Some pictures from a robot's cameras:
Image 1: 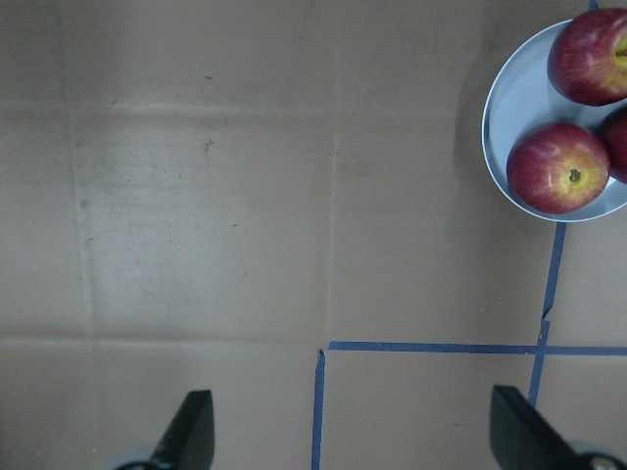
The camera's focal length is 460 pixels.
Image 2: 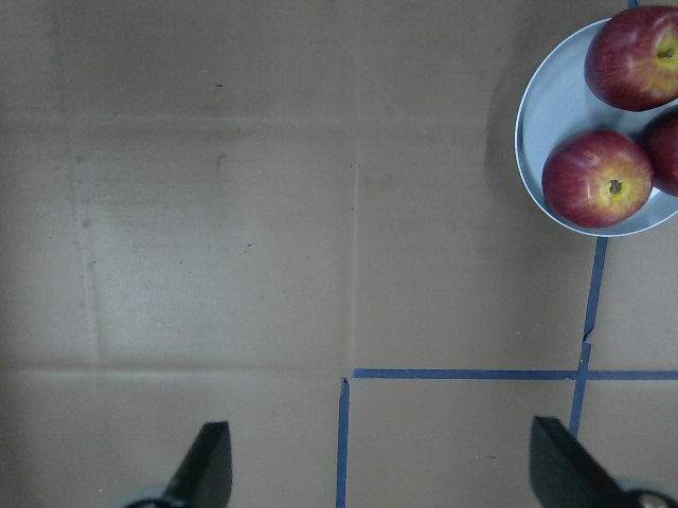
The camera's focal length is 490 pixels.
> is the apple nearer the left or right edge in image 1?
right
